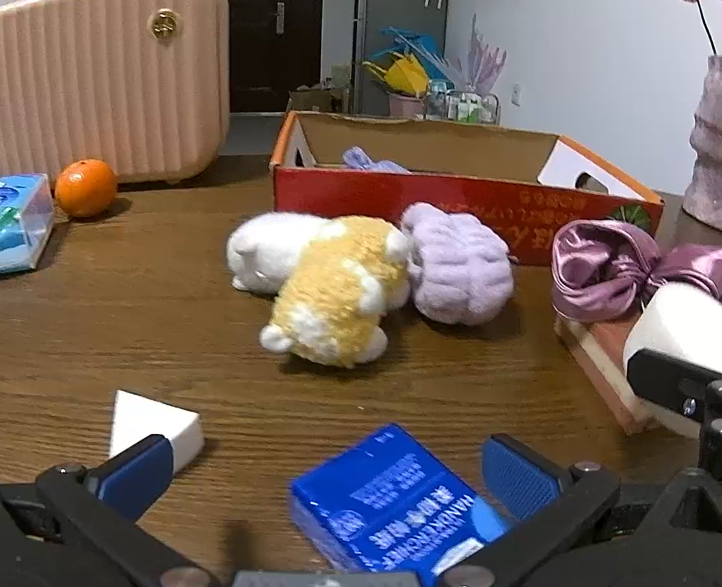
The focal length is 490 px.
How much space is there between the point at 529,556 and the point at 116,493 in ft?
0.291

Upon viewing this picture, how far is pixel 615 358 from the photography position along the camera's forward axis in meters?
0.245

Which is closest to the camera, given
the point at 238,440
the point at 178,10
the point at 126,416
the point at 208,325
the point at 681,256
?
the point at 126,416

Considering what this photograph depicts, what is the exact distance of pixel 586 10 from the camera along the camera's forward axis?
3.976 feet

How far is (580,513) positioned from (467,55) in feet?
8.958

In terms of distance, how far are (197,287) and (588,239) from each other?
26.0 cm

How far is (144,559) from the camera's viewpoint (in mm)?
60

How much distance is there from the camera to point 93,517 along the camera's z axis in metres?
0.068

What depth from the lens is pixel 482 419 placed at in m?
0.239

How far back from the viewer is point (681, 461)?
21.3cm

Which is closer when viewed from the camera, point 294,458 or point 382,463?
point 382,463

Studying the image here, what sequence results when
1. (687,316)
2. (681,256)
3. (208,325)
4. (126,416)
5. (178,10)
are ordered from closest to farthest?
(687,316) < (126,416) < (681,256) < (208,325) < (178,10)

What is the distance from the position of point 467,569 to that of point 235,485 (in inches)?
6.12

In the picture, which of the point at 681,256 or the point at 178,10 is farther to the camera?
the point at 178,10

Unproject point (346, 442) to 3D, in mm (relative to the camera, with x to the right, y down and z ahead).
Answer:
(-6, 70, 220)

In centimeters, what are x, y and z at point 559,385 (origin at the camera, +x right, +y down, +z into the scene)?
(11.6, 5.2, 26.5)

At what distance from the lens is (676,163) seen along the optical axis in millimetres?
932

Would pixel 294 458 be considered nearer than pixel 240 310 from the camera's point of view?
Yes

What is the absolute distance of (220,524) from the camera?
175mm

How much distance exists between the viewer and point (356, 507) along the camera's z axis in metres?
0.160

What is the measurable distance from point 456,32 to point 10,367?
288.6cm

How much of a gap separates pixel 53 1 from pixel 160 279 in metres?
0.341

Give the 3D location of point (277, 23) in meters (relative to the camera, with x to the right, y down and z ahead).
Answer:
(-0.766, -2.629, 4.165)
